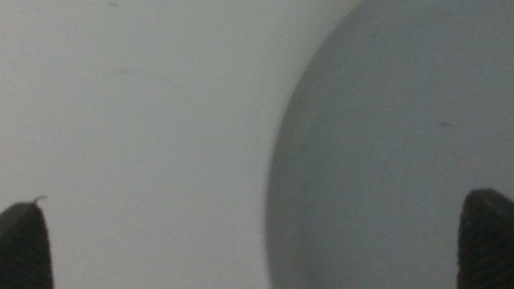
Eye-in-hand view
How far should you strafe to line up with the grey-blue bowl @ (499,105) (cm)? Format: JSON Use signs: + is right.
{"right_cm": 8.8}
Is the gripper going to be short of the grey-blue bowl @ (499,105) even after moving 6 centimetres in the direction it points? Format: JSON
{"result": true}
